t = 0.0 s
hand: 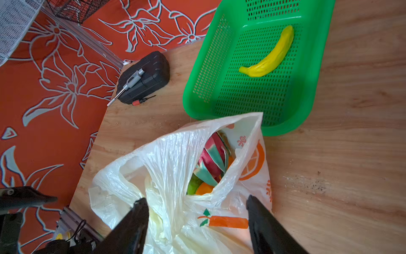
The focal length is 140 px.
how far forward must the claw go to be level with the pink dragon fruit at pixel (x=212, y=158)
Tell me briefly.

Something like 5.4 inches.

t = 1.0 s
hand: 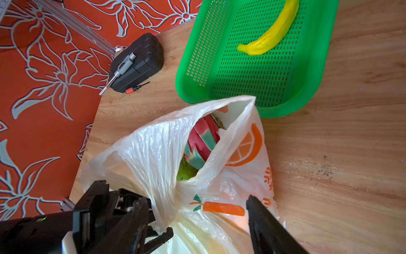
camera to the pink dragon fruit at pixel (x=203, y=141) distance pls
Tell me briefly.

About 8.9 inches from the camera.

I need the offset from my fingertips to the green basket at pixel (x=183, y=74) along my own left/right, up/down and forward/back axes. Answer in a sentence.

Head 1.2 inches to the left, 1.3 inches up and 11.1 inches forward.

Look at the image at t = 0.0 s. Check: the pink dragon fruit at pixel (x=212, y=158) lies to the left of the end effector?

no

